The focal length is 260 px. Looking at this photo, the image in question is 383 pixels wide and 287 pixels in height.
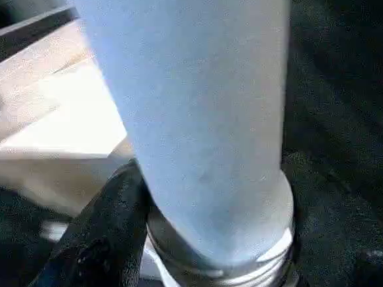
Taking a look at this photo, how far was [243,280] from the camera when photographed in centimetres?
7.9

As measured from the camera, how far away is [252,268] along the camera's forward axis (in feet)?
0.26

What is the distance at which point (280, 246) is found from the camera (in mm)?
77

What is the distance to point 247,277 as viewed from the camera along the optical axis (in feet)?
0.26

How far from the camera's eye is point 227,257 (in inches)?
2.99

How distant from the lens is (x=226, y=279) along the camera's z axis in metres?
0.08
